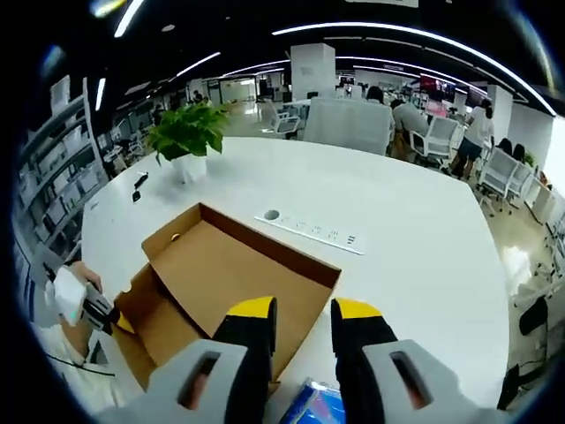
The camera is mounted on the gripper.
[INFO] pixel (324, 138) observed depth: 94.6 cm
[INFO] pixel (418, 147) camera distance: 191.8 cm
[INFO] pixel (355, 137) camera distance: 86.7 cm
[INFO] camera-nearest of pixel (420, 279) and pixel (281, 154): pixel (420, 279)
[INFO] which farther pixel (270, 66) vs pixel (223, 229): pixel (270, 66)
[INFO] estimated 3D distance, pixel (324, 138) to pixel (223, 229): 81.8 cm
